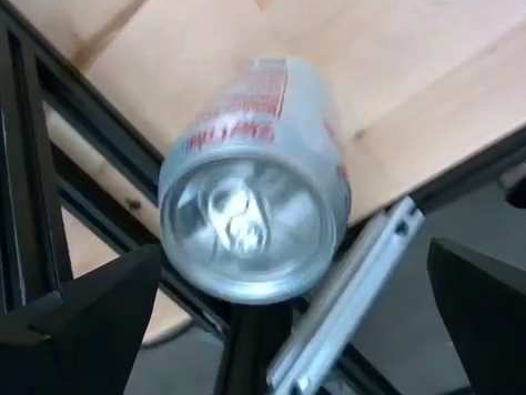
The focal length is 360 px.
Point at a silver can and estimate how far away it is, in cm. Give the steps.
Pixel: (254, 179)
Edge pixels: (159, 207), (341, 163)
Size in the image = sqrt((341 - 159)**2 + (207 - 163)**2) = 187 px
Physical size ~ 6.2 cm
Distance = focal length * physical size / size in the image = 360 * 6.2 / 187 = 11.9 cm
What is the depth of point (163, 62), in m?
0.21
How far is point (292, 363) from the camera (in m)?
0.20
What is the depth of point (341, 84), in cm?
20.6
